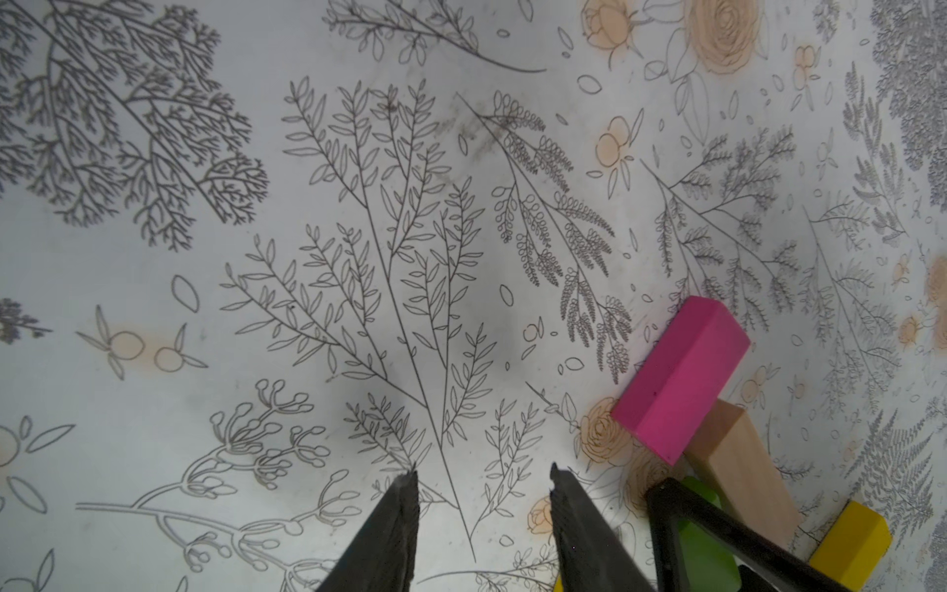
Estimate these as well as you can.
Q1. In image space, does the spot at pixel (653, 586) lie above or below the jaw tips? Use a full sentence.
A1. The spot at pixel (653, 586) appears below the jaw tips in the shot.

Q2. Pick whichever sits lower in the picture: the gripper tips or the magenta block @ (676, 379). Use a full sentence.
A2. In the picture, the gripper tips appear lower than the magenta block @ (676, 379).

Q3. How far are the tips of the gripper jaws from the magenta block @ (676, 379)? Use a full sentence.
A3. The magenta block @ (676, 379) is located 8.8 centimeters from the end effector's fingertips.

